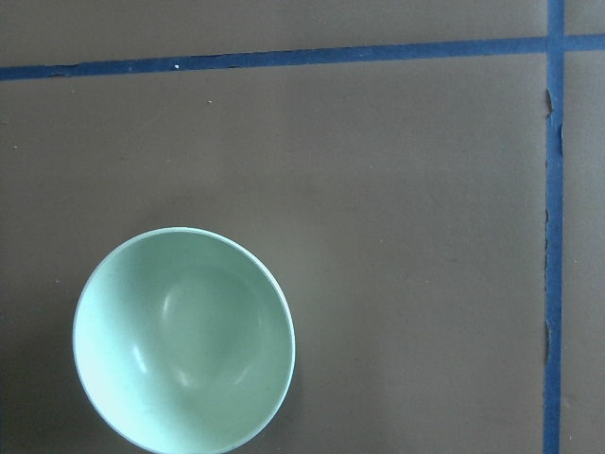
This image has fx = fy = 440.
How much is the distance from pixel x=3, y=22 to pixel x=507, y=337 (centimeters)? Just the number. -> 43
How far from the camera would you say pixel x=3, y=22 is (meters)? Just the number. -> 0.33
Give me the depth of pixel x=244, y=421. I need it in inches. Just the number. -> 10
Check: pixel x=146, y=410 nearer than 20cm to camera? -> no
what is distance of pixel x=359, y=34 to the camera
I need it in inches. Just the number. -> 12
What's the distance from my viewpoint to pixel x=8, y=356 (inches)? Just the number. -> 13
